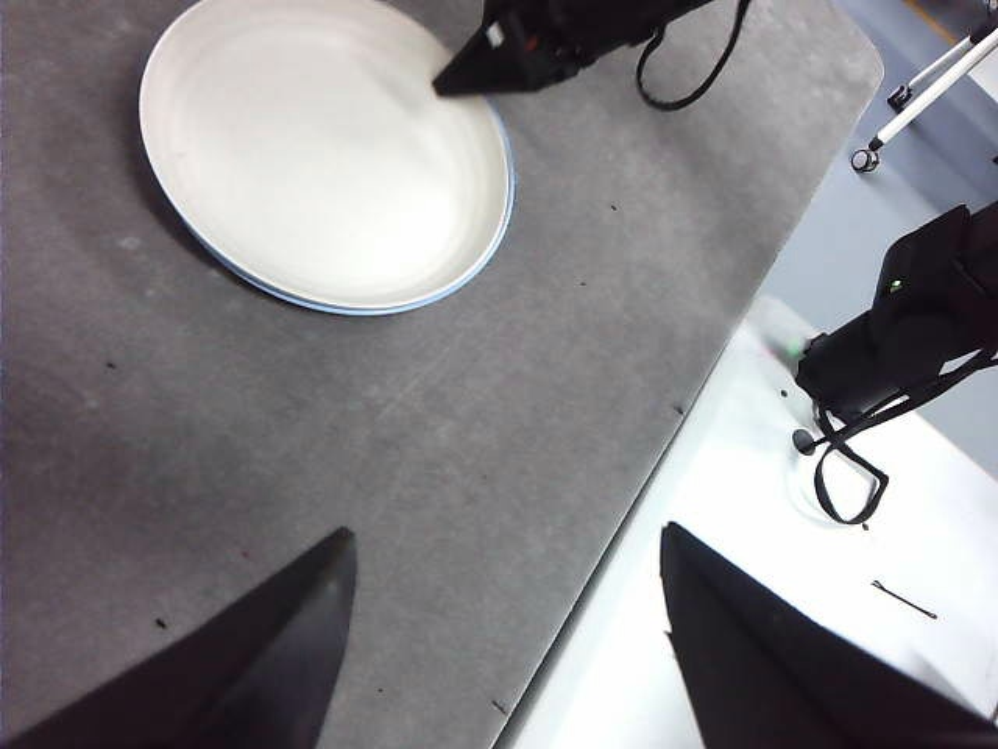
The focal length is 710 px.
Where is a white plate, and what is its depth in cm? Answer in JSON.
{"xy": [311, 149], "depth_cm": 42.7}
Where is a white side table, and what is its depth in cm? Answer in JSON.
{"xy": [707, 484], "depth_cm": 45.2}
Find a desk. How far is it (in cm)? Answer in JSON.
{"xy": [468, 406], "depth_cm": 40.6}
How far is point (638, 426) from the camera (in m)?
0.45
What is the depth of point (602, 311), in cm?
47.8
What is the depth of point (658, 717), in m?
0.38
